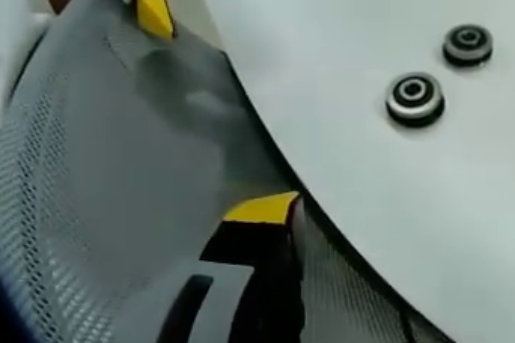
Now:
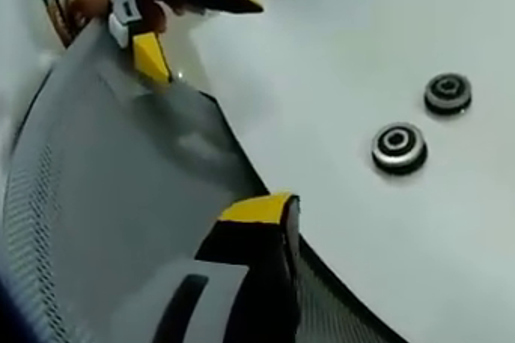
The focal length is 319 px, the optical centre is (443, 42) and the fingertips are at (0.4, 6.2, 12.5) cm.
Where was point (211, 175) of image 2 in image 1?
[219, 132]
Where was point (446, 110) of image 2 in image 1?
[465, 62]
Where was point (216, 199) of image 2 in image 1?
[223, 160]
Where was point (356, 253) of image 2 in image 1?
[366, 211]
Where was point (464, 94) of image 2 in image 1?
[485, 45]
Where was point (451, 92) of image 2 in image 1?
[471, 43]
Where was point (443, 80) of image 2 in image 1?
[463, 31]
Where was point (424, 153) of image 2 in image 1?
[442, 105]
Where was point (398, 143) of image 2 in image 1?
[414, 94]
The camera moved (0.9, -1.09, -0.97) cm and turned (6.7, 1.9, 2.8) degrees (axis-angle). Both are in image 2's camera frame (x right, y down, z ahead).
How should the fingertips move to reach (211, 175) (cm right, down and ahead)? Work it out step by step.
Match in image 1: (219, 132)
Lens distortion: too large to triangulate
Depth ≈ 21.9 cm
Right of the camera ≈ -21.6 cm
Down from the camera ≈ 12.3 cm
From the fingertips = (right, down, depth) − fingertips = (-21.6, 12.3, 21.9) − (0.4, 6.2, 12.5) = (-22.0, 6.1, 9.4) cm
Between the fingers? no
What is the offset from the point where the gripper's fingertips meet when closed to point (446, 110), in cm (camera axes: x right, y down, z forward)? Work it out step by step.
Match in image 1: (465, 62)
Lens distortion: small
Without the rotation = (465, 62) rotated by (-6.7, -1.9, -2.8) degrees = (457, 99)
Shift in x = 457 − 446 = 11 px
Pixels from centre = 457 − 443 = 14 px
Depth = (focal length × move right − pixels from centre × move ahead) ÷ shift = (319 × 0.9 − 14 × (-0.97)) ÷ 11 = (287.1 − (-13.58)) ÷ 11 = 300.68 ÷ 11 = 27.3 cm
Right of the camera = (x − centre x) × depth ÷ focal length = (446 − 443) × 27.3 ÷ 319 = 0.3 cm
Down from the camera = (y − centre y) × depth ÷ focal length = (110 − 42) × 27.3 ÷ 319 = 5.8 cm
From the fingertips = (right, down, depth) − fingertips = (0.3, 5.8, 27.3) − (0.4, 6.2, 12.5) = (-0.1, -0.4, 14.8) cm
Between the fingers? no
